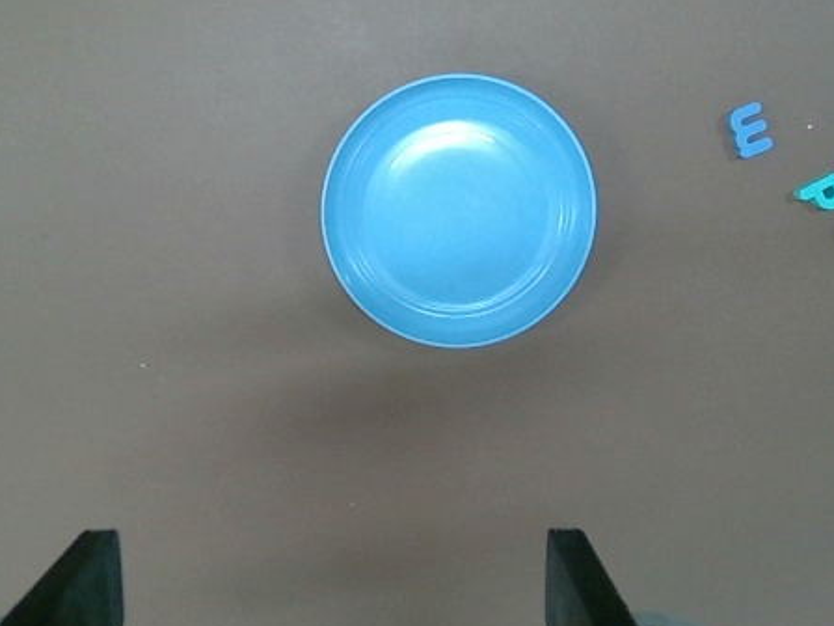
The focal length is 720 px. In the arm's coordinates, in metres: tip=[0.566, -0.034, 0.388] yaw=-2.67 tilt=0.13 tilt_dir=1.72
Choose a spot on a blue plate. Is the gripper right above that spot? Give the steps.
Blue plate: pixel (460, 185)
Going straight down, the gripper lands at: (388, 249)
Error right in the image: about 0.054 m
Error up in the image: about 0.046 m
Image right, in the arm's axes = (cos(yaw), sin(yaw)) = (cos(-2.67), sin(-2.67)) = (-0.891, -0.454)
Image up, in the arm's axes = (-sin(yaw), cos(yaw)) = (0.454, -0.891)
Move = error right * image right + error up * image up = 0.054 * (-0.891, -0.454) + 0.046 * (0.454, -0.891) = (-0.027, -0.066) m
Goal = tip + move = (0.566, -0.034) + (-0.027, -0.066) = (0.539, -0.100) m
Distance to move = sqrt((-0.027)^2 + (-0.066)^2) = 0.071 m
Lined up (within 0.02 m)? 0.071 >= 0.02, so no
